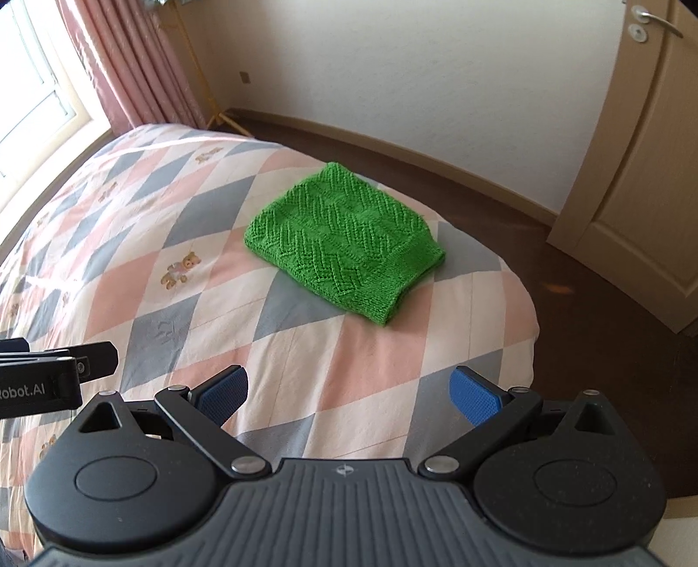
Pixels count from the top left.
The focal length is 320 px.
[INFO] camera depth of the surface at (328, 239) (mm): 485
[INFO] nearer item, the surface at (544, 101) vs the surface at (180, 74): surface at (544, 101)
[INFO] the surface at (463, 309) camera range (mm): 449
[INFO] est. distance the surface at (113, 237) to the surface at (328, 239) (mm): 518
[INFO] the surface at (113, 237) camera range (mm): 592
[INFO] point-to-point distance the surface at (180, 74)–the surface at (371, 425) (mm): 2057
